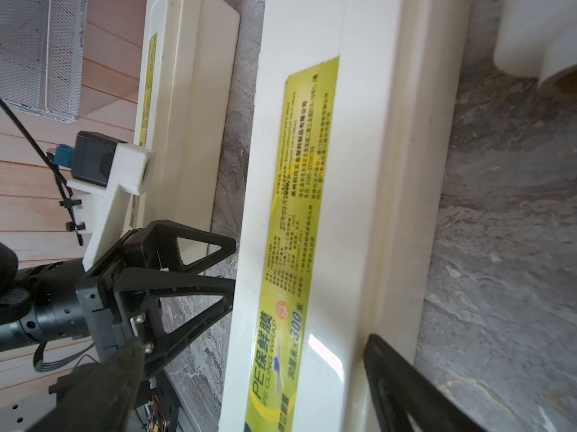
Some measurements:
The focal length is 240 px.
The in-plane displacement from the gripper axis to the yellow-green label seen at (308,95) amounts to 0.023 m right and 0.084 m up.
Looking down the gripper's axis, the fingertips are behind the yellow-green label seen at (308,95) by 0.056 m.
